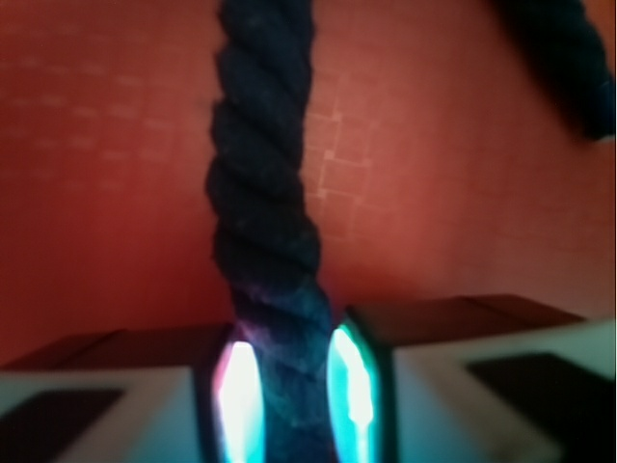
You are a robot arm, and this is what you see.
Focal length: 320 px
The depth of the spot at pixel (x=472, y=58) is 8.1 centimeters.
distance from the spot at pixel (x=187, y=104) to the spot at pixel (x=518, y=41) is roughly 9.2 centimeters
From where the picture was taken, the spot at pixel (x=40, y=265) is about 8.2 centimeters away.
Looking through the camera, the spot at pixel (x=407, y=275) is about 8.5 centimeters away.
